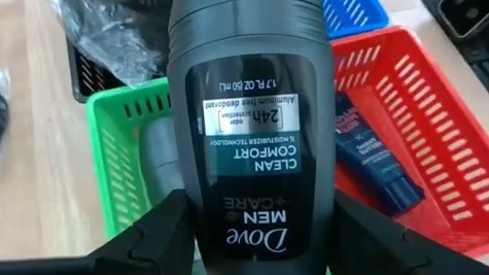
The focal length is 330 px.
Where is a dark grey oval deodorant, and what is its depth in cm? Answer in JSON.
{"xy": [250, 70], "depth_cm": 7.9}
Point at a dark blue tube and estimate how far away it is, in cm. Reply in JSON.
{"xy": [364, 156], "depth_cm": 22.4}
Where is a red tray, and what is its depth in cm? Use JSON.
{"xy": [477, 214], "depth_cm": 20.7}
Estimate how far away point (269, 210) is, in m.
0.084
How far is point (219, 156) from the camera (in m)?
0.084
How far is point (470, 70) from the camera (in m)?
0.295
